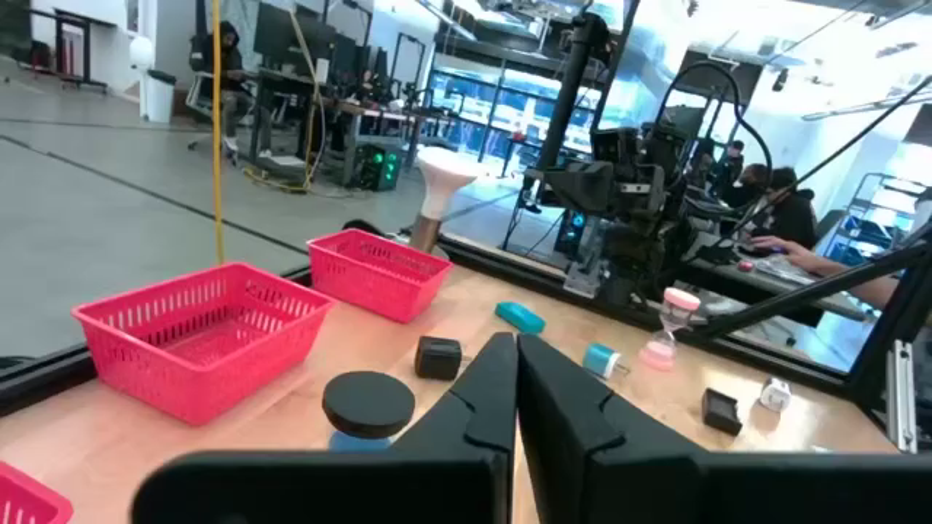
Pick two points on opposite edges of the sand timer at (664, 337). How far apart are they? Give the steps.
Physical size ≈ 10.4 cm
Opposite edges: (651, 366), (685, 292)
Size in the image = √((685 − 651)² + (366 − 292)²) = 81 px
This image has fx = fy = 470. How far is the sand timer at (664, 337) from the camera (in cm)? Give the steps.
Depth = focal length × physical size ÷ size in the image = 470 × 10.4 ÷ 81 = 60.3 cm
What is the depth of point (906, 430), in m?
0.58
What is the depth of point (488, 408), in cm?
7.0
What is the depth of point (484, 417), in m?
0.07
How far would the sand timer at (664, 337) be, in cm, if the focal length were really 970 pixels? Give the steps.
Depth = focal length × physical size ÷ size in the image = 970 × 10.4 ÷ 81 = 124.5 cm
